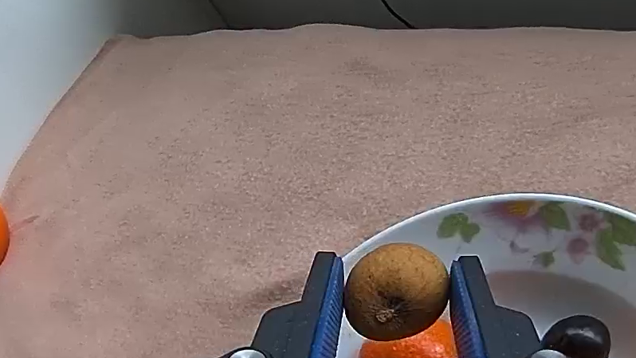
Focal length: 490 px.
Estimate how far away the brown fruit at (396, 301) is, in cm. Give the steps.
Physical size ≈ 2.4 cm
Edges: (396, 243), (396, 339)
Size in the image = 339 - 243 = 96 px
Depth = focal length * physical size / size in the image = 490 * 2.4 / 96 = 12.2 cm
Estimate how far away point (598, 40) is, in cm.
24.6
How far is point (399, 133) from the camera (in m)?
0.25
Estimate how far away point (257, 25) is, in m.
0.58
